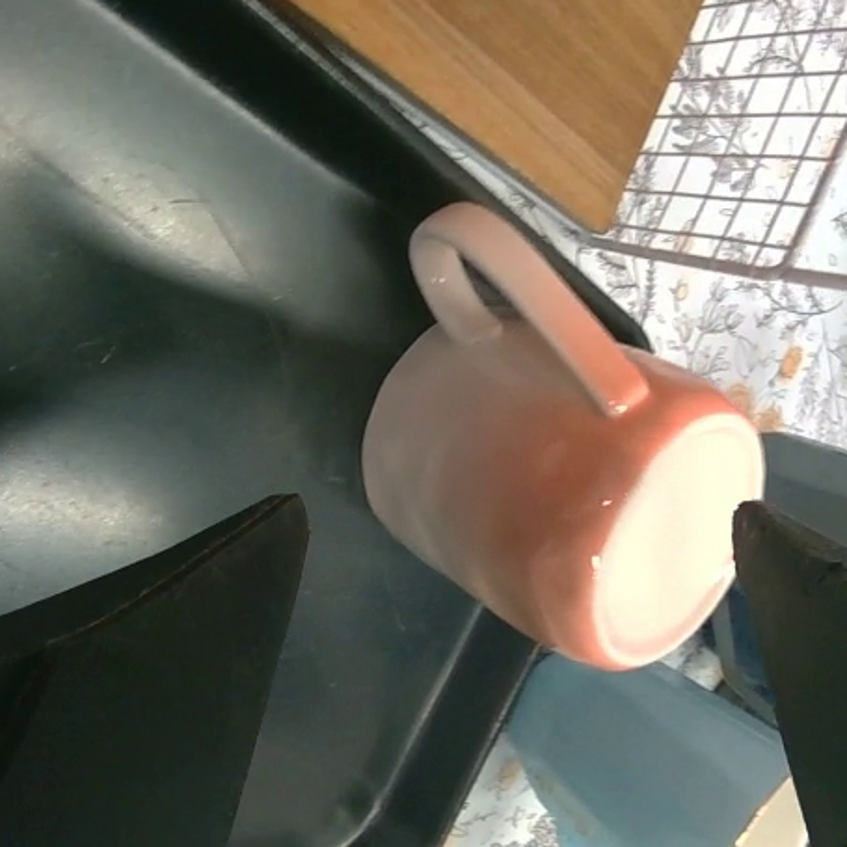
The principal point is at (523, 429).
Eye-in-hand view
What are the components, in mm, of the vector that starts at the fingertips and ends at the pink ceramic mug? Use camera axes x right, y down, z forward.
[9, 2, 16]

